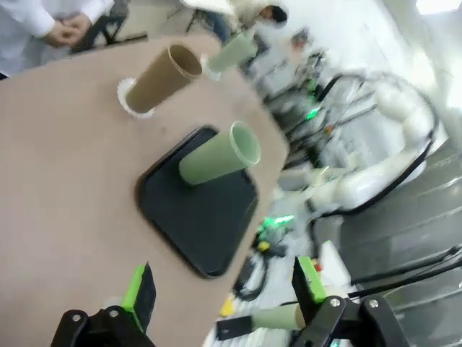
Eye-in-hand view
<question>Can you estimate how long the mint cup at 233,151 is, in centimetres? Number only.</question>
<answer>17.6</answer>
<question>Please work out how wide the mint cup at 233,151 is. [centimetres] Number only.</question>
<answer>7.2</answer>
